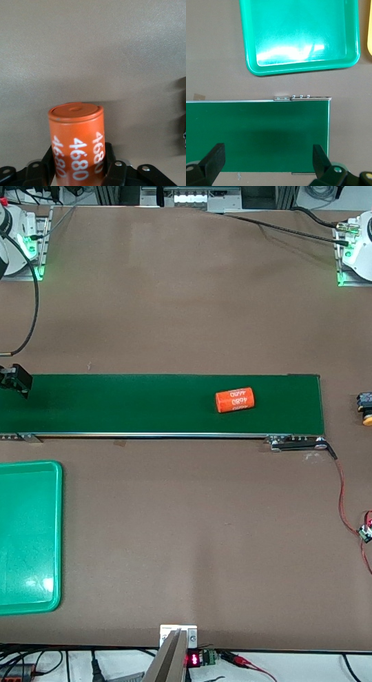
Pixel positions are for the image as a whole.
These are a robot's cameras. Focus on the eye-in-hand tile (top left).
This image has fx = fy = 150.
Query: the spot at pixel column 152, row 34 or the orange can located at column 76, row 138 nearer to camera
[a] the spot at pixel column 152, row 34
[b] the orange can located at column 76, row 138
Result: b
Query: how far the spot at pixel column 41, row 131 from the orange can located at column 76, row 138
[a] 0.09 metres
[b] 0.06 metres
[c] 0.13 metres
[d] 0.04 metres
Result: b
Query: What's the range from the camera to the spot at pixel column 95, row 90?
[a] 0.10 metres
[b] 0.14 metres
Result: b
Query: Camera-to-spot at pixel column 41, row 131 range?
[a] 0.15 metres
[b] 0.29 metres
Result: a
Query: Camera-to-spot at pixel column 142, row 134 range?
[a] 0.15 metres
[b] 0.07 metres
[c] 0.69 metres
[d] 0.32 metres
Result: a
Query: What distance is the spot at pixel column 150, row 11 from the camera at?
[a] 0.07 metres
[b] 0.13 metres
[c] 0.24 metres
Result: b
Query: For this image, determine the depth of the spot at pixel column 28, row 35.
[a] 0.13 metres
[b] 0.02 metres
[c] 0.07 metres
[d] 0.04 metres
Result: a
Query: What's the as-the-crow-flies distance from the spot at pixel column 152, row 34 to the spot at pixel column 95, row 90?
[a] 0.23 metres
[b] 0.07 metres
[c] 0.41 metres
[d] 0.13 metres
Result: b
